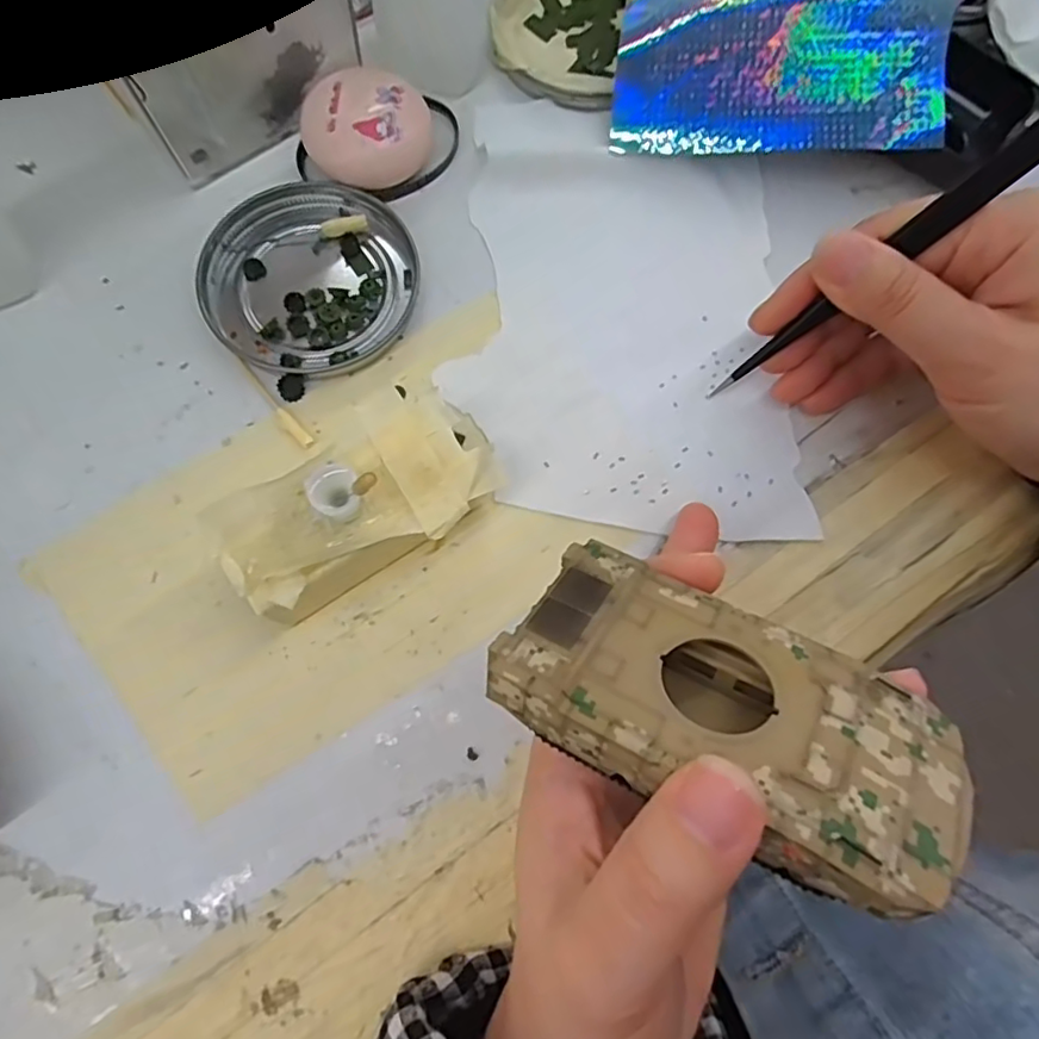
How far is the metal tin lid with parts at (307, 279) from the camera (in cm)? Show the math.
Edges: (195, 279), (420, 279)
Physical span ~ 8.5 cm
Span in the image = 420 - 195 = 225 px
Focal length ~ 670 px
Depth = focal length * physical span / span in the image = 670 * 8.5 / 225 = 25.3 cm
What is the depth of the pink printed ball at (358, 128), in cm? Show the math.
Edges: (299, 128), (432, 128)
Physical span ~ 5.1 cm
Span in the image = 432 - 299 = 133 px
Depth = focal length * physical span / span in the image = 670 * 5.1 / 133 = 25.7 cm
